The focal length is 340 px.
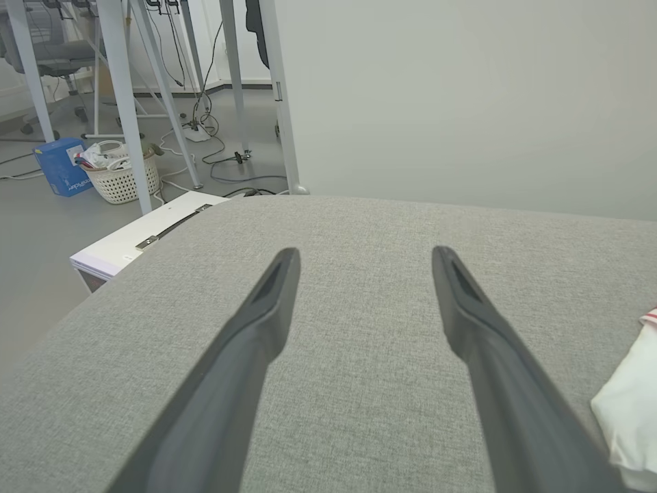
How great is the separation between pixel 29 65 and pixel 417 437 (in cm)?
172.7

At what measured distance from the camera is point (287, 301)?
0.09 meters

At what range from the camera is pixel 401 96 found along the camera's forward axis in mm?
551

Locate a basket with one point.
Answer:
(122,176)

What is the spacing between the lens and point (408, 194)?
2.141ft

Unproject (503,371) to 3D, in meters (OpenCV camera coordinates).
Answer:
(0.034, 0.024, 0.063)

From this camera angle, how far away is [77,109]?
2.21 meters

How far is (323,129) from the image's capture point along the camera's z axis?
25.10 inches

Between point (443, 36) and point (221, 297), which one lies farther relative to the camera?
point (443, 36)

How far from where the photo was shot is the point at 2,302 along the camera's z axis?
0.90 meters

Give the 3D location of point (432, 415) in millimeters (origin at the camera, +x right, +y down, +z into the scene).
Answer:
(59, 96, 188)

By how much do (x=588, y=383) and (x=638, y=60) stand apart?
1.603 feet

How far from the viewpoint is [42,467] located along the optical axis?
0.639 feet

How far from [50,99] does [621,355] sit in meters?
2.87

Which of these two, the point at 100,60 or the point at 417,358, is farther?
the point at 100,60

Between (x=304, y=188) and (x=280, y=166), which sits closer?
(x=304, y=188)

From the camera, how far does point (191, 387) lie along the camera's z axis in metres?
0.07

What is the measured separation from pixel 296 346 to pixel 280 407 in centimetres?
4.3
